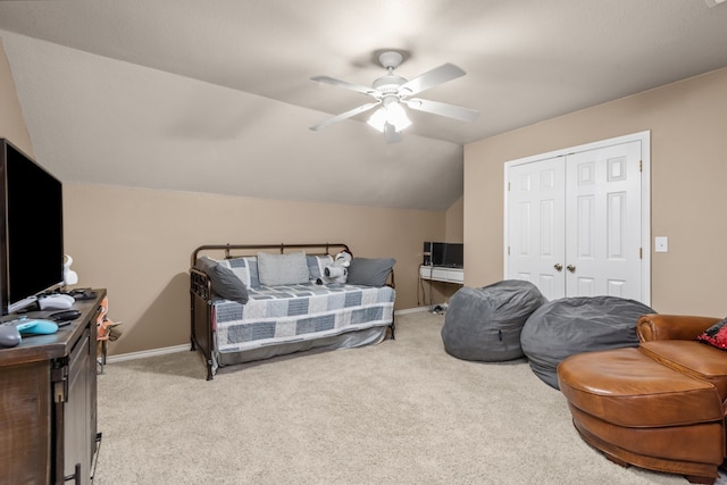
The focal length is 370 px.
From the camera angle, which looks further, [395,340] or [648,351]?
[395,340]

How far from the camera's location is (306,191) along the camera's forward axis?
455cm

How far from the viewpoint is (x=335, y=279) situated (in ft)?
14.2

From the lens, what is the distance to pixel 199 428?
7.27ft

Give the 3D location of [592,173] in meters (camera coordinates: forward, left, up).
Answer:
(3.50, -2.14, 0.65)

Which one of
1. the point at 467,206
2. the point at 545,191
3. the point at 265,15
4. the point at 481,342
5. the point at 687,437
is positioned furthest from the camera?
the point at 467,206

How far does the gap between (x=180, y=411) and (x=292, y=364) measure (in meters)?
1.06

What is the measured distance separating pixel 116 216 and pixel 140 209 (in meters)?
0.20

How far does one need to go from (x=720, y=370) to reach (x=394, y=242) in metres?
4.04

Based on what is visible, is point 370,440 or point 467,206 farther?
point 467,206

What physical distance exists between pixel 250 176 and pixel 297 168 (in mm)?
517

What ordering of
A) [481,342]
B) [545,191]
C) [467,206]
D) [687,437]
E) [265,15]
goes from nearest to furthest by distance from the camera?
[687,437]
[265,15]
[481,342]
[545,191]
[467,206]

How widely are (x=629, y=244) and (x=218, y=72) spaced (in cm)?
365

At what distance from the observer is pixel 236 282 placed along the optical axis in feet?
10.1

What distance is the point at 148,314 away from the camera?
361cm

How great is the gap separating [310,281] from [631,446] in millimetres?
3285

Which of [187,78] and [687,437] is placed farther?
[187,78]

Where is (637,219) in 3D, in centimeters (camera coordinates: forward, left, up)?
(320, -235, 19)

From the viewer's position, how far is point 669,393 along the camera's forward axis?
67.2 inches

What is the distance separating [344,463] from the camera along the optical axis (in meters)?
1.87

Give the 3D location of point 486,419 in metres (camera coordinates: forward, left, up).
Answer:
(2.31, -0.76, -1.10)

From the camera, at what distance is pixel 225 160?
373 centimetres

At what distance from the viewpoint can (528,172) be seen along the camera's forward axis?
403 centimetres
